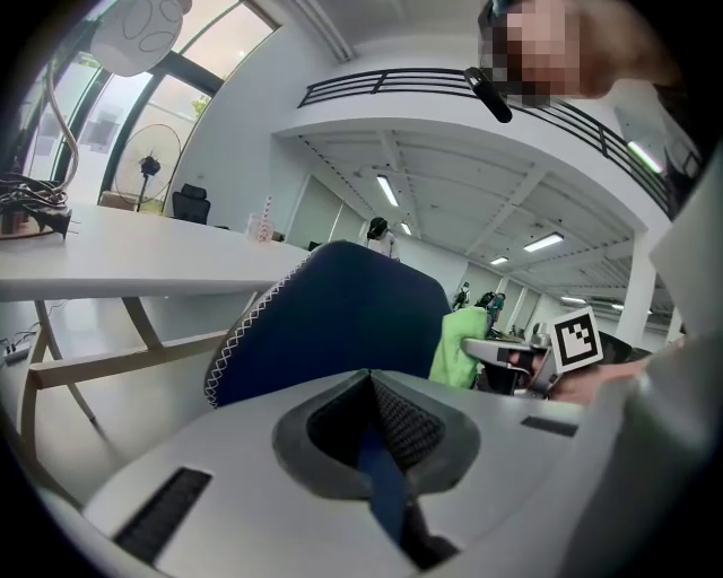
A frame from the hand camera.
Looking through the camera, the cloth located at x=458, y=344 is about 9.8 in away.
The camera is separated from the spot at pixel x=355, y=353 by 8.2 in.
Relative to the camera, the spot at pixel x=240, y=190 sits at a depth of 87.0 in.
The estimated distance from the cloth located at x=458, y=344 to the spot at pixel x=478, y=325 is 1.8 in.
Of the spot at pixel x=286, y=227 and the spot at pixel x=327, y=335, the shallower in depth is the spot at pixel x=327, y=335.
